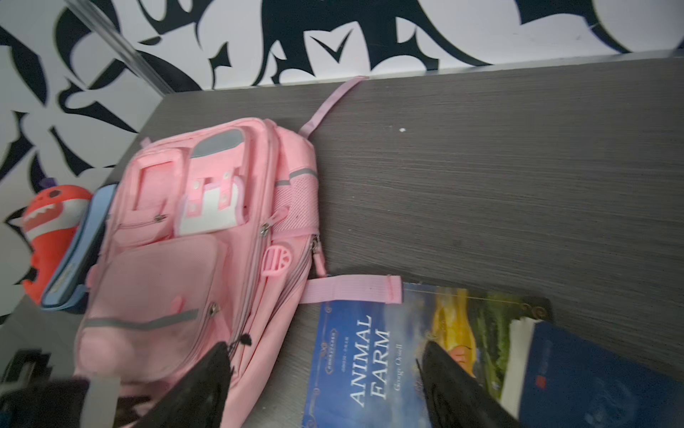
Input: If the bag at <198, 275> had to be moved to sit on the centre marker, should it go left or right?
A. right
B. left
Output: A. right
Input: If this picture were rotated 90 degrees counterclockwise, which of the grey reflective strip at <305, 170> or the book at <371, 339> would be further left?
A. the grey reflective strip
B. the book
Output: A. the grey reflective strip
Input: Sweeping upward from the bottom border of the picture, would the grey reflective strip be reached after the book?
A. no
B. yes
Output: B. yes
